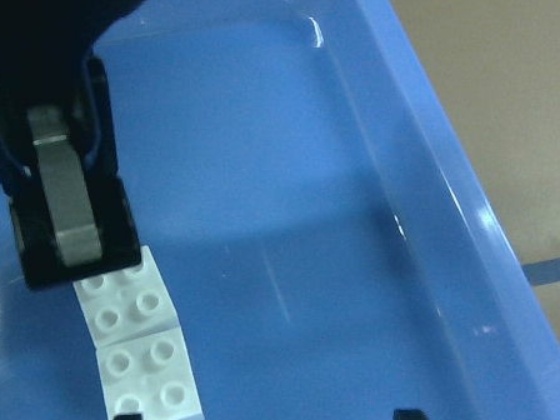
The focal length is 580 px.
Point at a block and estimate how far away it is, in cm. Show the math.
Position in the image: (144, 371)
Edges: (104, 396), (192, 374)
Apparent size = sqrt((192 - 104)^2 + (396 - 374)^2) = 91 px
Physical size ≈ 3.2 cm
Distance from the camera = focal length * physical size / apparent size = 580 * 3.2 / 91 = 20.4 cm
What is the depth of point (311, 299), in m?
0.241
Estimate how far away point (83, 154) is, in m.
0.135
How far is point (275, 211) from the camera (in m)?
0.259
